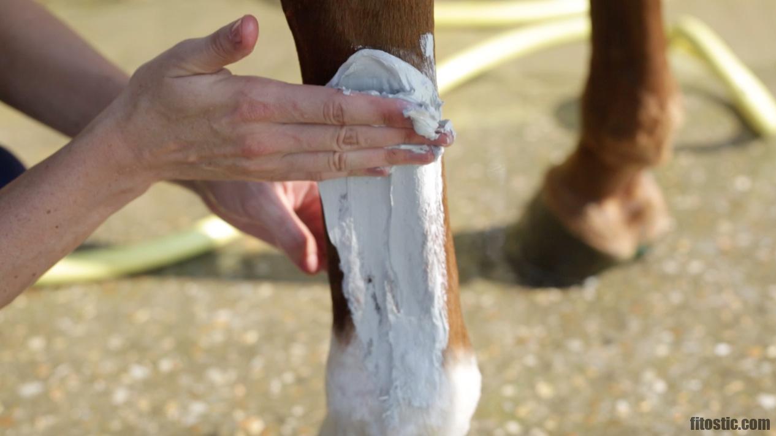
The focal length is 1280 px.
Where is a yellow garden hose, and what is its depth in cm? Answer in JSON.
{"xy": [142, 254], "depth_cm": 99.7}
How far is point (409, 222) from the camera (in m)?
0.55
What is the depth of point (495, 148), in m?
1.19
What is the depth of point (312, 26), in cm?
51.5
